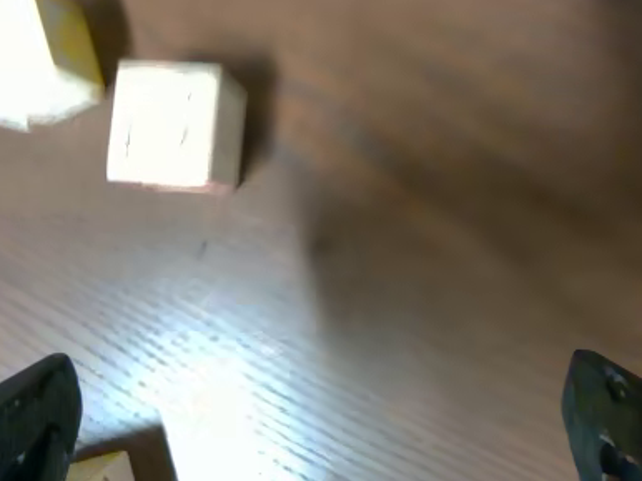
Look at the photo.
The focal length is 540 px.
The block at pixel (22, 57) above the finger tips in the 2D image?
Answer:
yes
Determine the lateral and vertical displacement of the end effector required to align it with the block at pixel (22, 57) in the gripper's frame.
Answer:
left by 0.082 meters; up by 0.045 meters
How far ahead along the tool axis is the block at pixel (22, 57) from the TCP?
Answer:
0.083 meters
